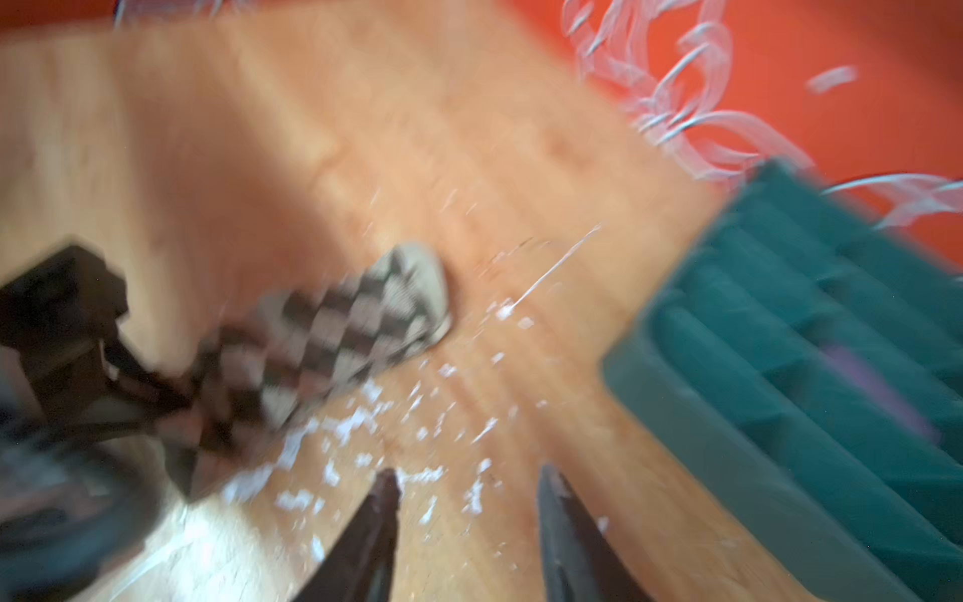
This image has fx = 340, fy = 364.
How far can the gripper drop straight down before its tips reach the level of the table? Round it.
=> 17 centimeters
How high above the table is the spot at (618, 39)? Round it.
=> 6 centimeters
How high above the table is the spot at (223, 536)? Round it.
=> 0 centimeters
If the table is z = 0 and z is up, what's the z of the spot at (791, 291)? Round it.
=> 6 centimeters
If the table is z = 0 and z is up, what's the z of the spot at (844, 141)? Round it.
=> 10 centimeters
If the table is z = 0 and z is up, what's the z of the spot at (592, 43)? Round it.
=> 3 centimeters
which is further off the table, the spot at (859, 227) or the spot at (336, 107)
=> The spot at (859, 227)
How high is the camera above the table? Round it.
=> 27 centimeters
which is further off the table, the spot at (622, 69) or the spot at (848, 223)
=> The spot at (848, 223)
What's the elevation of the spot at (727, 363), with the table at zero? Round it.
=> 6 centimeters
